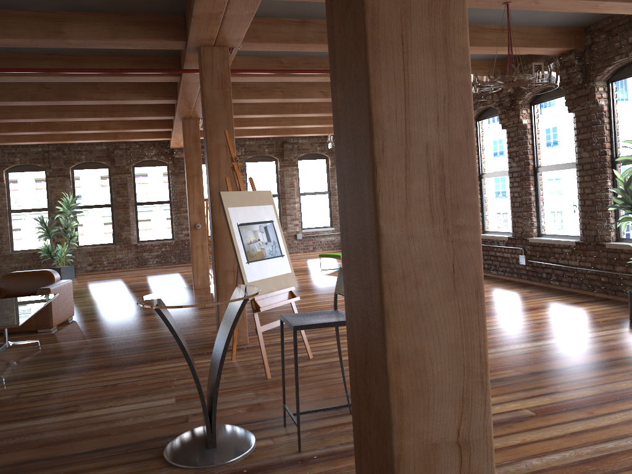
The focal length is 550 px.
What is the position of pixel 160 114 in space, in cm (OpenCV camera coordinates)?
(-275, -172, 966)

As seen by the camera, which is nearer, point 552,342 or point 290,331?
point 552,342

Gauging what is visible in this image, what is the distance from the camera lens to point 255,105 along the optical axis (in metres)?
10.1

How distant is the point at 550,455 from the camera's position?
2894mm

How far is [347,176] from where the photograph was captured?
1517 mm

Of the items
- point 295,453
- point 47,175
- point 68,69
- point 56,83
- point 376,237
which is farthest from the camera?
point 47,175

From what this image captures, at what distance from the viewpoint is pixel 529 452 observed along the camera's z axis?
2936 mm

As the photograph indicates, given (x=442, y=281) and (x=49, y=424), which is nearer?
(x=442, y=281)

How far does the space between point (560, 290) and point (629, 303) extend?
1970 mm

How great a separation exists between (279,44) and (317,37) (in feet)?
1.40

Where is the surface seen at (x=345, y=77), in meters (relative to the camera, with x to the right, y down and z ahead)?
(0.08, -0.36, 1.48)

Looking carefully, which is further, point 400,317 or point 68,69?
point 68,69

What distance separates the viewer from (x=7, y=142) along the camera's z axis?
1163cm

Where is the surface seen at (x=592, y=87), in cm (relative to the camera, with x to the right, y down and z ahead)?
(343, -154, 678)

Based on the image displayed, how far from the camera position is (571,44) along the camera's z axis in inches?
267

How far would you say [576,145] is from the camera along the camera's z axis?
720 cm

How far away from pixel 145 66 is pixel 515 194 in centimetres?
566

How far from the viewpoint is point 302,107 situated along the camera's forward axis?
34.1 ft

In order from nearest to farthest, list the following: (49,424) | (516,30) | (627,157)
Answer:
(49,424)
(627,157)
(516,30)

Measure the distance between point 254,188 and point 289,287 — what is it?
3.17 ft

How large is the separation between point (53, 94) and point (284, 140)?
792 centimetres

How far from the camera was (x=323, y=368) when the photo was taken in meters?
4.68

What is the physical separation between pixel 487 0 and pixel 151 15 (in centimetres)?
321
